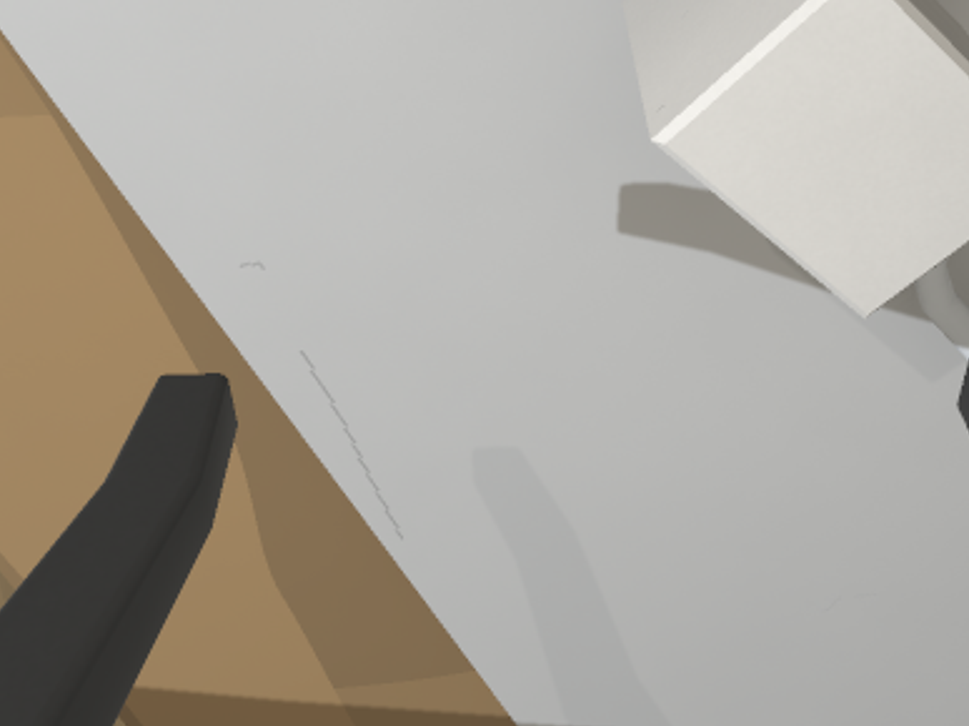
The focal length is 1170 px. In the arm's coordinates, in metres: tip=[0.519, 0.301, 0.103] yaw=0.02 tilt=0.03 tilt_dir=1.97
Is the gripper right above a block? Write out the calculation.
Block: pixel (827, 91)
Going straight down, the gripper lands at: (575, 143)
Offset right in the image ~ 0.026 m
Offset up in the image ~ 0.030 m
Image right, in the arm's axes = (cos(yaw), sin(yaw)) = (cos(0.02), sin(0.02)) = (1.000, 0.020)
Image up, in the arm's axes = (-sin(yaw), cos(yaw)) = (-0.020, 1.000)
Move = offset right * image right + offset up * image up = 0.026 * (1.000, 0.020) + 0.030 * (-0.020, 1.000) = (0.025, 0.031) m
Target = tip + move = (0.519, 0.301) + (0.025, 0.031) = (0.544, 0.332) m
Distance to move = sqrt(0.025**2 + 0.031**2) = 0.040 m
Lined up (within 0.02 m)? 0.040 >= 0.02, so no
